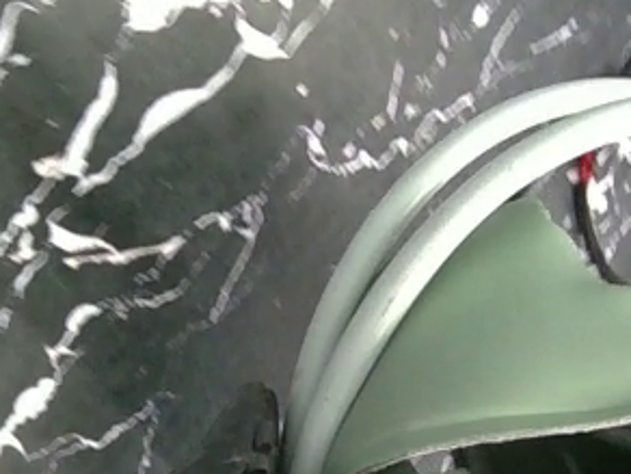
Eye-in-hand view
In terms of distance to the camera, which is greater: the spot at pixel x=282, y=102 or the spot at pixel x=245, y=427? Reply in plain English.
I think the spot at pixel x=282, y=102.

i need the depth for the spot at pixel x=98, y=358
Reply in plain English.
It's roughly 10.4 inches from the lens.

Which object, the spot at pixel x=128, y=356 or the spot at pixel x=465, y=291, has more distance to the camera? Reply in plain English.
The spot at pixel x=128, y=356 is deeper.

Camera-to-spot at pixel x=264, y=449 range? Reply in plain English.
4.6 inches or so.

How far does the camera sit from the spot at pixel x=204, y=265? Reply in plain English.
About 11.0 inches.

